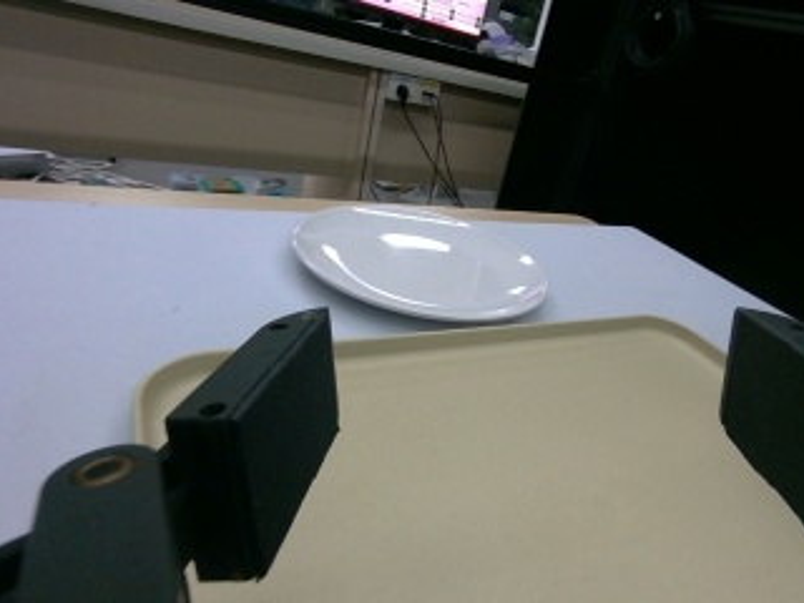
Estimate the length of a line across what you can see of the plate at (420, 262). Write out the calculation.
Physical size ≈ 20.4 cm
Edges: (301, 226), (541, 301)
Apparent size = √((541 - 301)² + (301 - 226)²) = 251 px
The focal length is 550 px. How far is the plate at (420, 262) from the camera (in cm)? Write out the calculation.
Distance from the camera = focal length · physical size / apparent size = 550 · 20.4 / 251 = 44.7 cm
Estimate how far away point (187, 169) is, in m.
1.42
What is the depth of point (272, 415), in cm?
7.4
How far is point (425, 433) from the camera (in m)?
0.27
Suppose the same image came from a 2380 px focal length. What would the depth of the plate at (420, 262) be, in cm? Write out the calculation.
Distance from the camera = focal length · physical size / apparent size = 2380 · 20.4 / 251 = 193.4 cm
